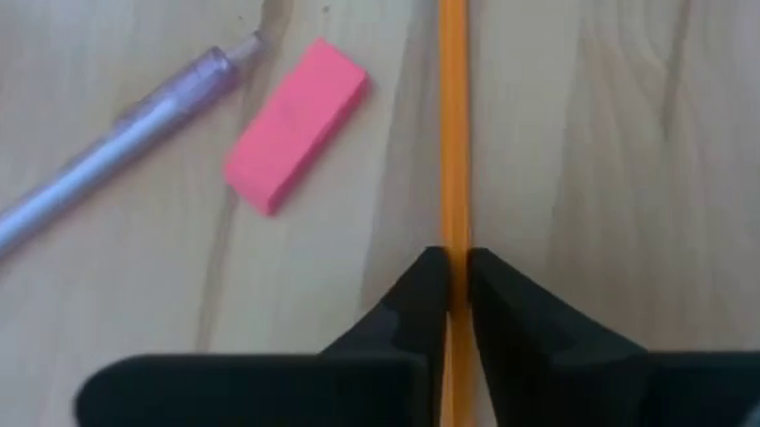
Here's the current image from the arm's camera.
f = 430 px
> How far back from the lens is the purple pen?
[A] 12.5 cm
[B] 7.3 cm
A
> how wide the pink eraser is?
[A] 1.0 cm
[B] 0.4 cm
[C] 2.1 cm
C
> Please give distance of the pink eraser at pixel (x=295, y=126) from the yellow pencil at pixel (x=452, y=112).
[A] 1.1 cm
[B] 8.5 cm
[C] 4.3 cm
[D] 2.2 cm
C
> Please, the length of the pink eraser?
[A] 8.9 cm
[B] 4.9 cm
B
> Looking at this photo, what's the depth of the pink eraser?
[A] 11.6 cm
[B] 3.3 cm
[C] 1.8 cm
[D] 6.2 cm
A
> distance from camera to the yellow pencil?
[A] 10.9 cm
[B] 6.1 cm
A
